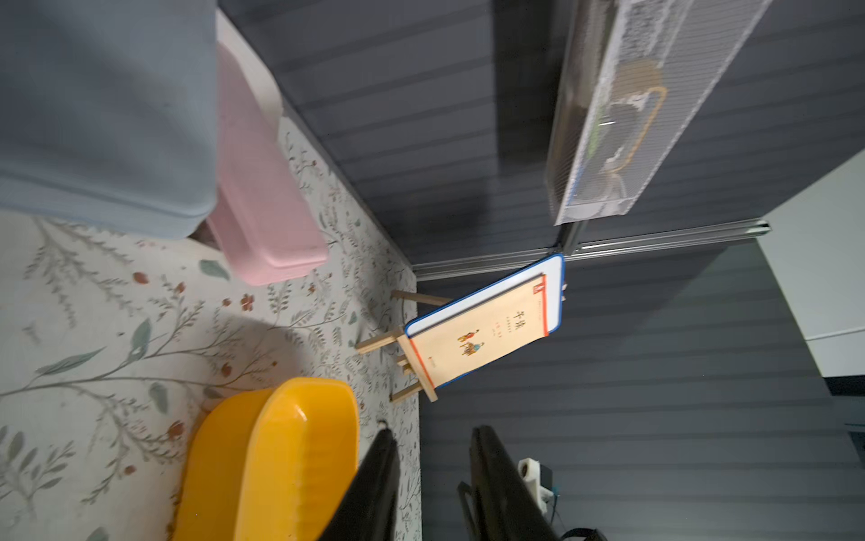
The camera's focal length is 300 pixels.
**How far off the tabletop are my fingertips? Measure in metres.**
I'd estimate 0.210 m.

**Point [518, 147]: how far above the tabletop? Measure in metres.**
Its height is 0.296 m.

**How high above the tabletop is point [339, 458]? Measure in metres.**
It's 0.047 m up.

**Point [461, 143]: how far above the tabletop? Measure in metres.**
Its height is 0.203 m.

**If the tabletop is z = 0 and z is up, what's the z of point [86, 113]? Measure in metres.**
It's 0.080 m up.

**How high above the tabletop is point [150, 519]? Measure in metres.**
It's 0.000 m up.

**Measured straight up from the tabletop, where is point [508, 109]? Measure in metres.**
Its height is 0.280 m.

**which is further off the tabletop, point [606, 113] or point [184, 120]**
Point [606, 113] is higher.

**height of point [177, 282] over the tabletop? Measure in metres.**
It's 0.000 m up.

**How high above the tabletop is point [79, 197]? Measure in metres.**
Its height is 0.081 m.

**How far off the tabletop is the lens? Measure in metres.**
The camera is at 0.236 m.

